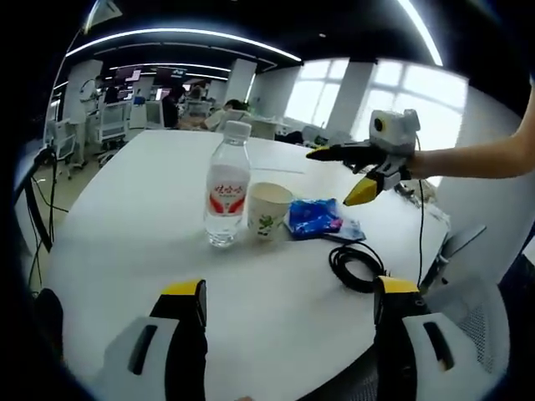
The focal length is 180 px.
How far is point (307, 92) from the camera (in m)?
3.659
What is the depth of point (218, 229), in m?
0.233
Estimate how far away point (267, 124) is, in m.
3.243
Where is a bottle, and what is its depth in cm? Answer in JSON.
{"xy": [226, 185], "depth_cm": 20.1}
